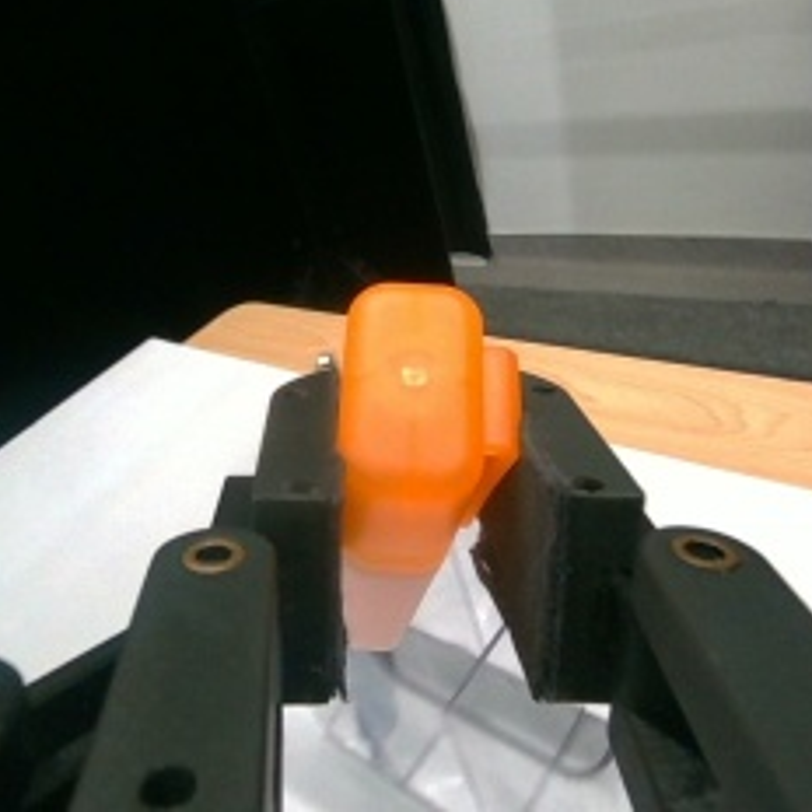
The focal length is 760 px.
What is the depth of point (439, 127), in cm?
185.9
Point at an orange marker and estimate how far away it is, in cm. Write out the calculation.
Location: (432, 386)
Opposite edges: (344, 467), (509, 467)
Size in the image = 509 − 344 = 165 px
Actual size ≈ 1.9 cm
Distance = focal length × actual size / size in the image = 760 × 1.9 / 165 = 8.8 cm
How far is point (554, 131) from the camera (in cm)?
171.3
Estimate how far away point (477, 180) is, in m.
1.92
